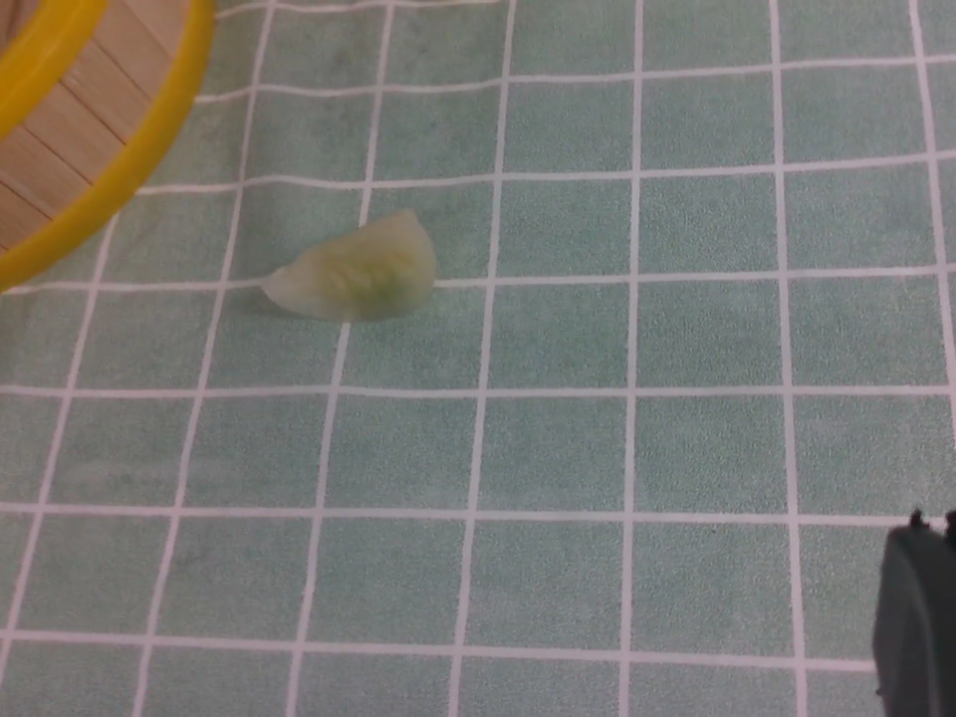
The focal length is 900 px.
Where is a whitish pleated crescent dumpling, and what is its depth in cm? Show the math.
Position in the image: (362, 277)
Edges: (335, 238), (370, 321)
Apparent size = sqrt((370 - 335)^2 + (321 - 238)^2) = 90 px
Physical size: about 3.0 cm
Distance = focal length * physical size / apparent size = 900 * 3.0 / 90 = 30.0 cm
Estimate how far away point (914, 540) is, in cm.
10.5
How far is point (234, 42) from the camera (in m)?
0.362
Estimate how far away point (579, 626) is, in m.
0.264
